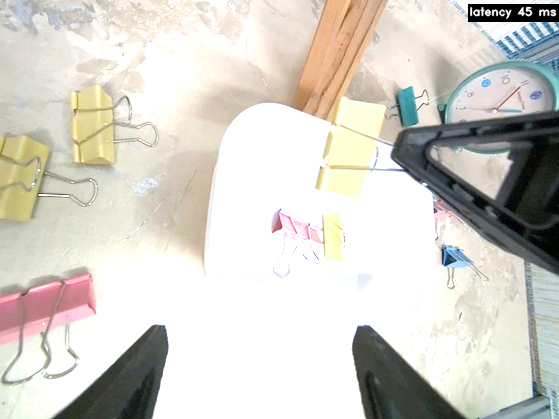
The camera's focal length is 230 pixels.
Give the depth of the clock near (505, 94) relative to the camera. About 0.357 meters.
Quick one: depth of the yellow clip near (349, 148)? About 0.138 meters.
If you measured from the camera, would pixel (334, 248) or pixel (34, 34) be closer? Pixel (34, 34).
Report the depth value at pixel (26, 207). About 0.143 meters.
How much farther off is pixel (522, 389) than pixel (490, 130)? About 0.376 meters.
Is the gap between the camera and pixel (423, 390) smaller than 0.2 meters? Yes.
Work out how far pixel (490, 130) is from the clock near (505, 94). About 0.364 meters.
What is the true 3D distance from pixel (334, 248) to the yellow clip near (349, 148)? About 0.147 meters.
